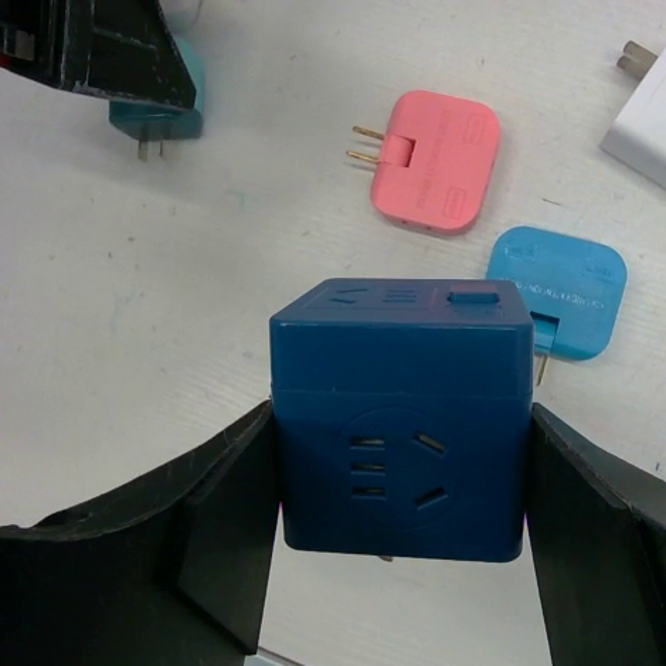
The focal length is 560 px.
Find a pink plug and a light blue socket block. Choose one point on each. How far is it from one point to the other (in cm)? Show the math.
Pink plug: at (442, 140), depth ~ 27.3 cm
Light blue socket block: at (571, 279), depth ~ 26.4 cm
Gap across the image ~ 9.2 cm
Depth gap = 27.3 - 26.4 = 0.9 cm
Distance = sqrt(gap across the image**2 + depth gap**2) = sqrt(9.2**2 + 0.9**2) = 9.2 cm
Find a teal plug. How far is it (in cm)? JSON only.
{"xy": [146, 123], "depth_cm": 29.8}
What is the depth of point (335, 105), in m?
0.297
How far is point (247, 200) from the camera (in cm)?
30.3
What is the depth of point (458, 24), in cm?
28.9
